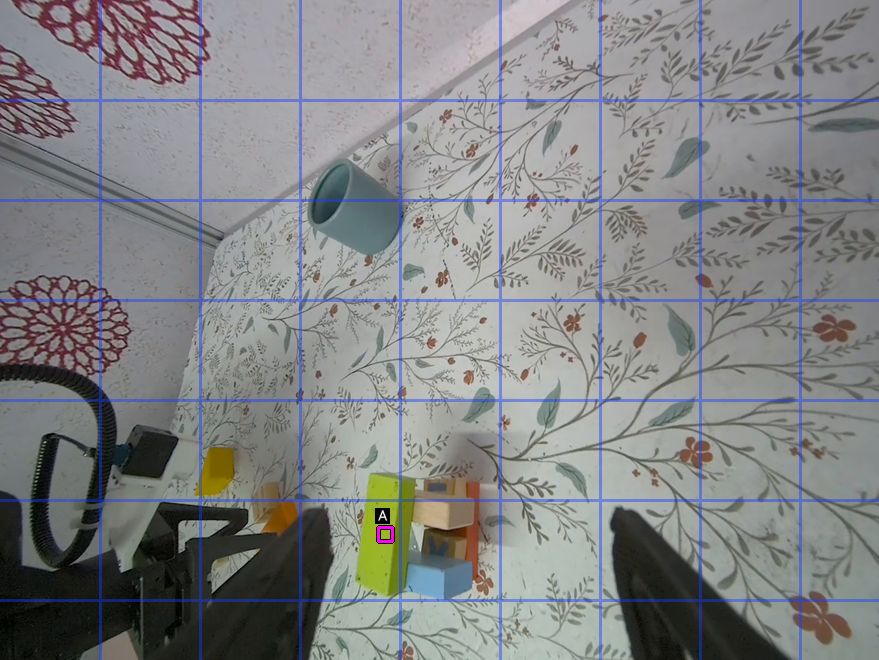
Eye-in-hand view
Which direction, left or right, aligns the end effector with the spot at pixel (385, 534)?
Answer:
Left.
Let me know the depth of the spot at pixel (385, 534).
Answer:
Approximately 22.4 centimeters.
